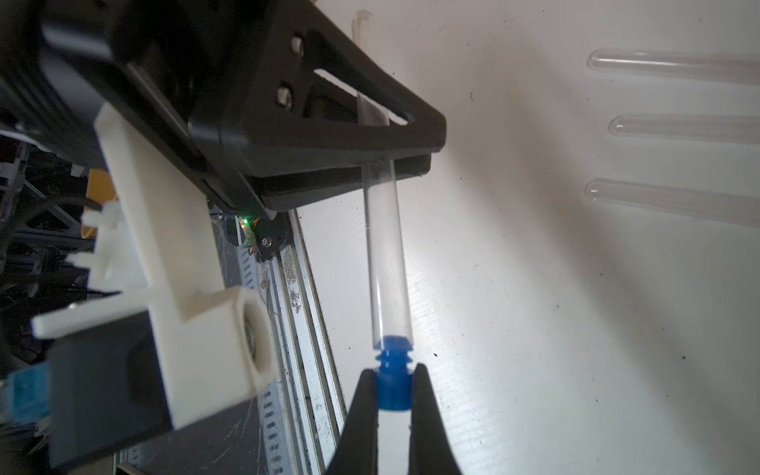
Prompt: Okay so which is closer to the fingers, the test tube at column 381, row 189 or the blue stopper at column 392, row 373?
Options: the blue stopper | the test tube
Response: the blue stopper

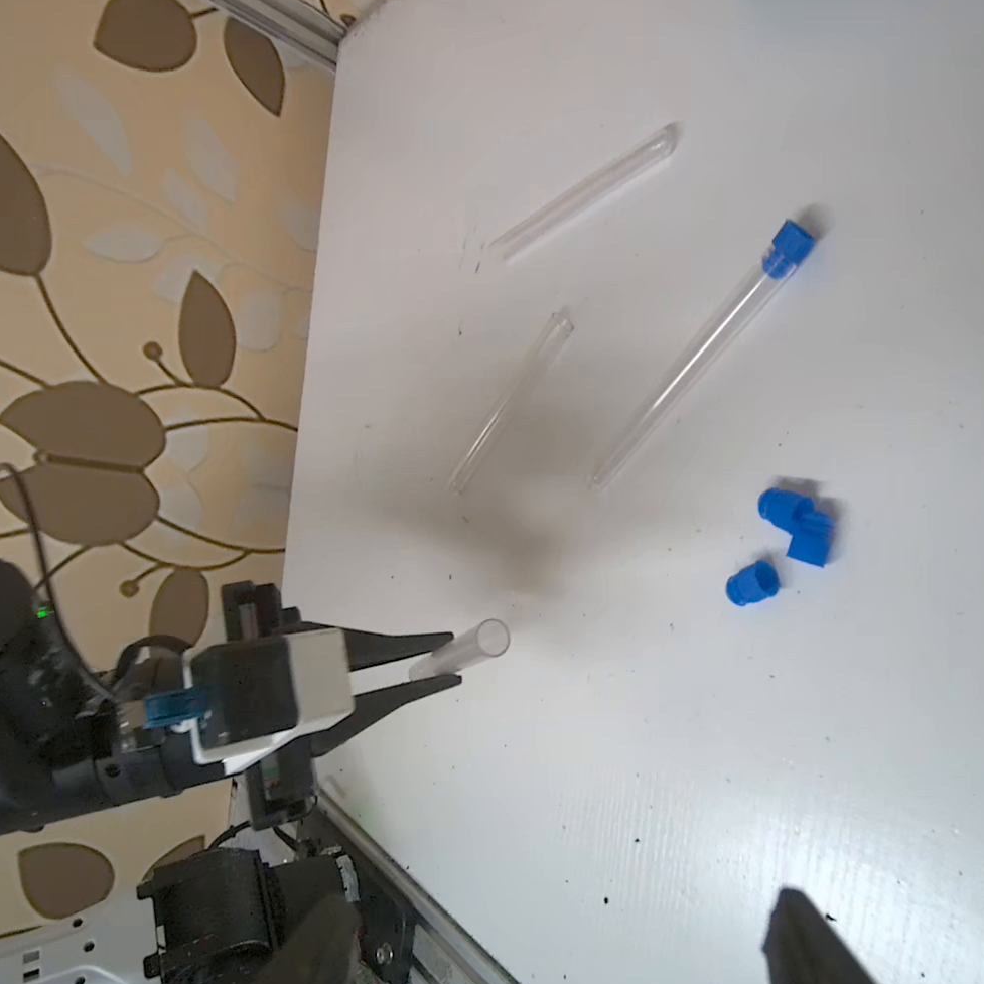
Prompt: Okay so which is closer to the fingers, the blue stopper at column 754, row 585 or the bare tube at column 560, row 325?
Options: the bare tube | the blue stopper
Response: the blue stopper

